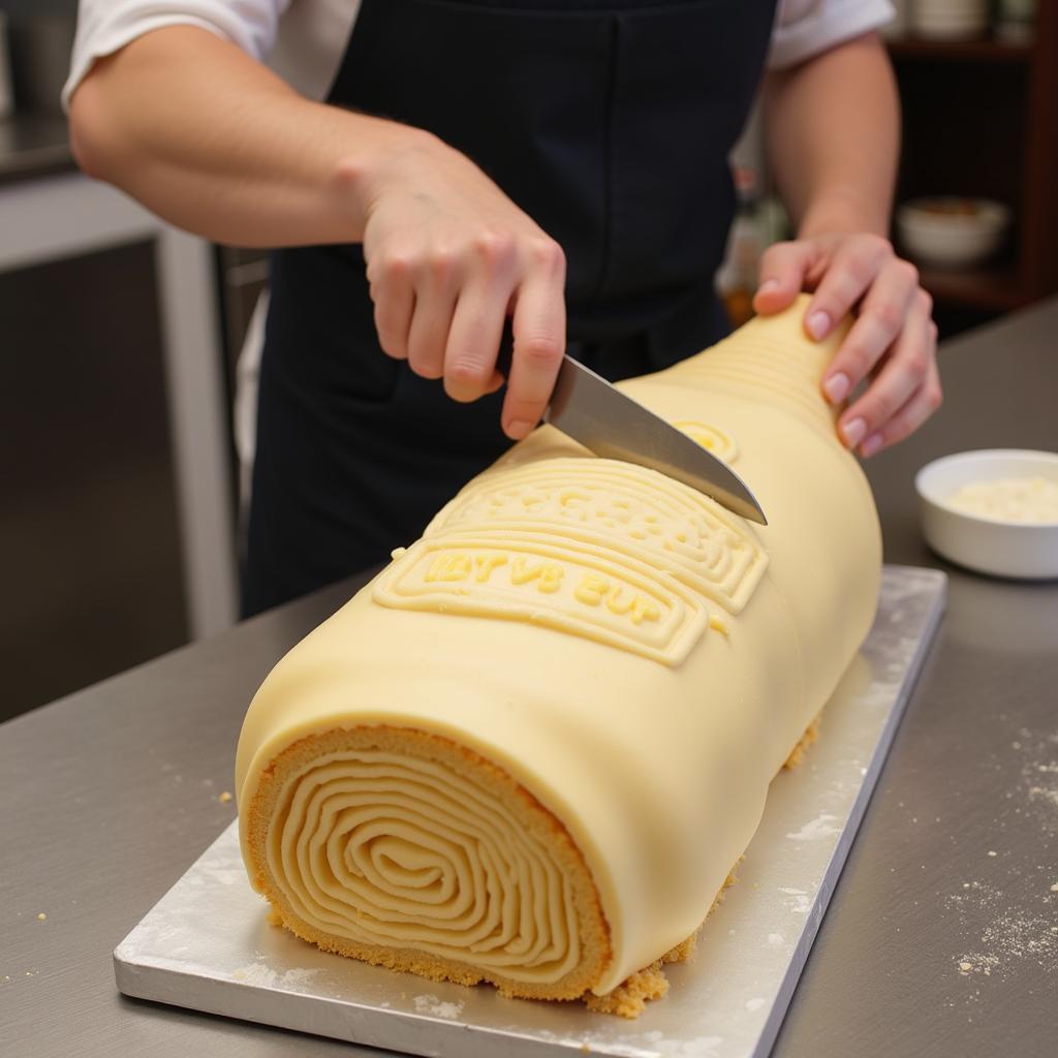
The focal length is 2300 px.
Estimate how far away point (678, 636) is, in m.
1.048
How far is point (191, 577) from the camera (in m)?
2.479
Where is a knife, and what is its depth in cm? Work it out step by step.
Location: (636, 434)
Endpoints: (499, 353), (766, 519)
Apparent size = sqrt((766 - 499)**2 + (519 - 353)**2) = 314 px
Physical size ~ 15.8 cm
Distance from the camera = focal length * physical size / apparent size = 2300 * 15.8 / 314 = 115.7 cm
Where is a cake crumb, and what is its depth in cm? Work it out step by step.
Location: (631, 994)
Endpoints: (589, 1009), (666, 977)
Apparent size = sqrt((666 - 589)**2 + (1009 - 977)**2) = 83 px
Physical size ~ 3.7 cm
Distance from the camera = focal length * physical size / apparent size = 2300 * 3.7 / 83 = 102.5 cm
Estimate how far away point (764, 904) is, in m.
1.070
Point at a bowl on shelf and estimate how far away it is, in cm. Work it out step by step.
Location: (953, 229)
Endpoints: (896, 229), (1009, 225)
Apparent size = sqrt((1009 - 896)**2 + (229 - 225)**2) = 113 px
Physical size ~ 15.1 cm
Distance from the camera = focal length * physical size / apparent size = 2300 * 15.1 / 113 = 307.3 cm
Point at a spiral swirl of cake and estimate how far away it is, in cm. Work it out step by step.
Location: (425, 863)
Endpoints: (262, 786), (605, 948)
Apparent size = sqrt((605 - 262)**2 + (948 - 786)**2) = 379 px
Physical size ~ 16.6 cm
Distance from the camera = focal length * physical size / apparent size = 2300 * 16.6 / 379 = 100.7 cm
